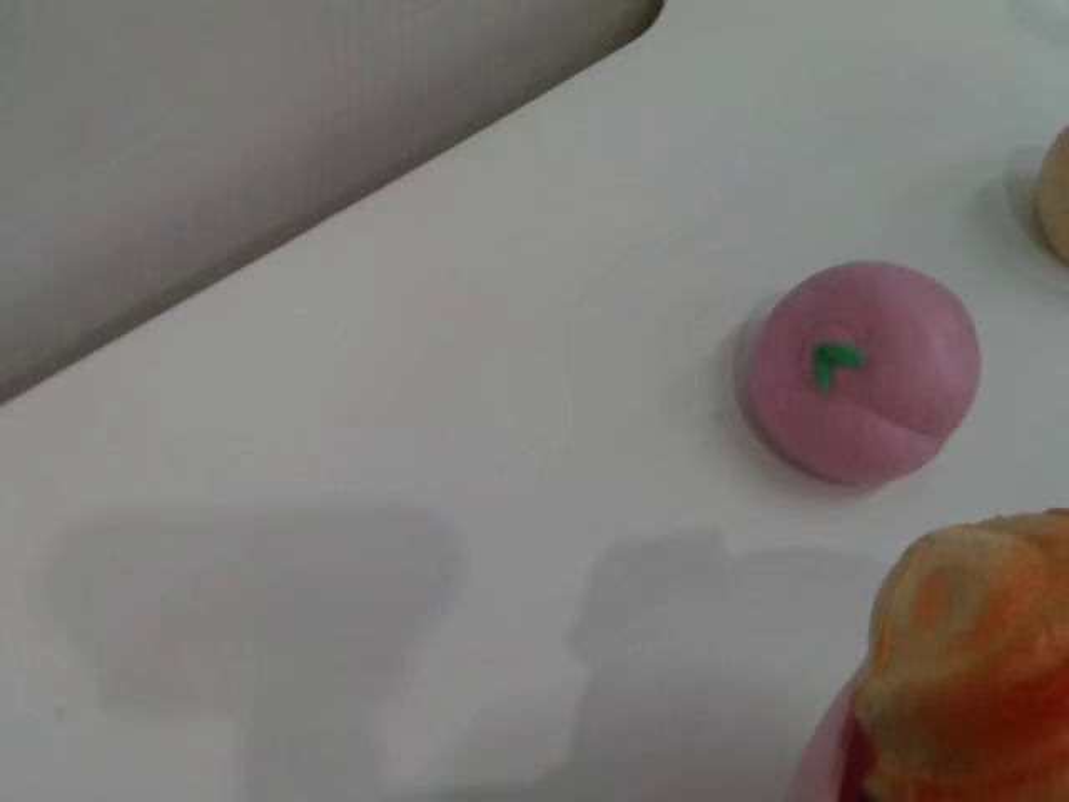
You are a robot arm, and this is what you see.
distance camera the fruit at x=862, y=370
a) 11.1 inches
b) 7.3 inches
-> a) 11.1 inches
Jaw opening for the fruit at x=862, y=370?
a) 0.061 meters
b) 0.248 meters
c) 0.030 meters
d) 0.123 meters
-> a) 0.061 meters
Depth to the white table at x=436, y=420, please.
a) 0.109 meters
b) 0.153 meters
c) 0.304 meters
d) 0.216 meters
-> c) 0.304 meters
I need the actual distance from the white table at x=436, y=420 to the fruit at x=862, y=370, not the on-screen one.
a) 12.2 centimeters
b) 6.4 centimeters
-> a) 12.2 centimeters
